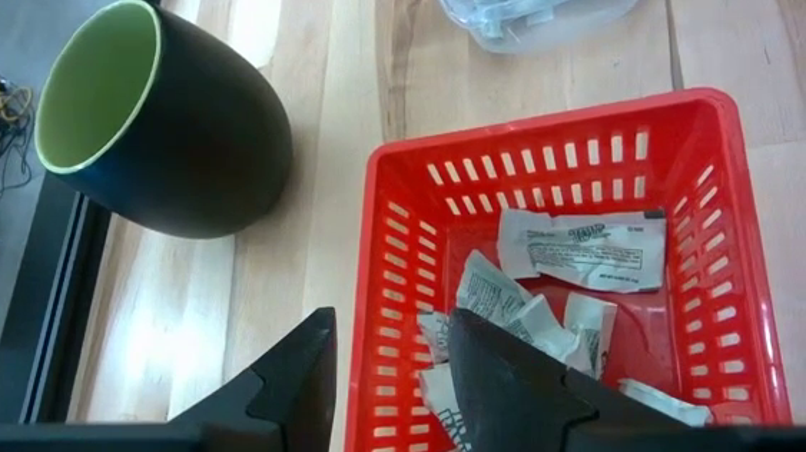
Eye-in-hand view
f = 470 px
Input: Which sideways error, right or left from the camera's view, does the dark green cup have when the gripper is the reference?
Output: left
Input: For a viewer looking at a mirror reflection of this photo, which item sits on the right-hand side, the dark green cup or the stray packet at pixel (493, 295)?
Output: the dark green cup
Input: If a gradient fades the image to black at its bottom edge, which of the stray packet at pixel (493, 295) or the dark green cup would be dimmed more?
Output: the stray packet
